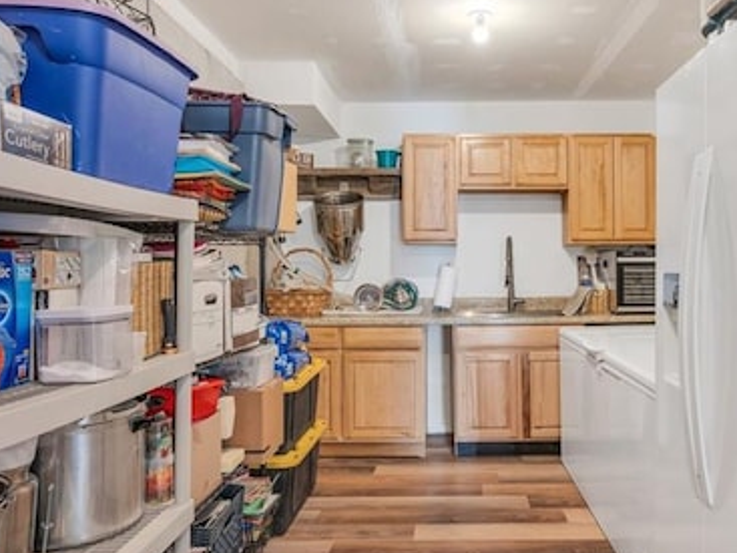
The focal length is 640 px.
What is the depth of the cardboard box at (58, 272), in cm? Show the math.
Opposite edges: (34, 269), (82, 269)
Real size ≈ 9.8 cm
Size in pixels = 82 − 34 = 48 px
Depth = focal length × real size / size in pixels = 640 × 9.8 / 48 = 130.7 cm
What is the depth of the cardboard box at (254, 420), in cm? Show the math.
Opposite edges: (272, 379), (271, 452)
Real size ≈ 27.8 cm
Size in pixels = √((272 − 271)² + (452 − 379)²) = 73 px
Depth = focal length × real size / size in pixels = 640 × 27.8 / 73 = 243.7 cm
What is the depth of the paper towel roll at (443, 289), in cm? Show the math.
Opposite edges: (449, 263), (440, 310)
Real size ≈ 33.5 cm
Size in pixels = √((449 − 440)² + (310 − 263)²) = 48 px
Depth = focal length × real size / size in pixels = 640 × 33.5 / 48 = 446.7 cm
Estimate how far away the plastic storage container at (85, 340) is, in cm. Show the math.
Opposite edges: (35, 345), (134, 345)
Real size ≈ 19.6 cm
Size in pixels = 134 − 35 = 99 px
Depth = focal length × real size / size in pixels = 640 × 19.6 / 99 = 126.7 cm
